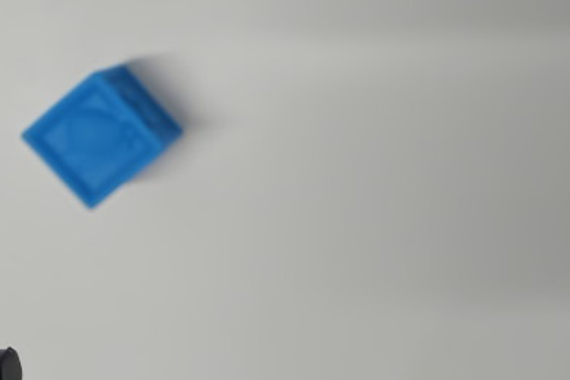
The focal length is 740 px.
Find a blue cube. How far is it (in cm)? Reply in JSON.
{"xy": [107, 129], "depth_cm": 39.7}
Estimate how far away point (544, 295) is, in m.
0.464
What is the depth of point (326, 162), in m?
0.449
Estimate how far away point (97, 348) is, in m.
0.476
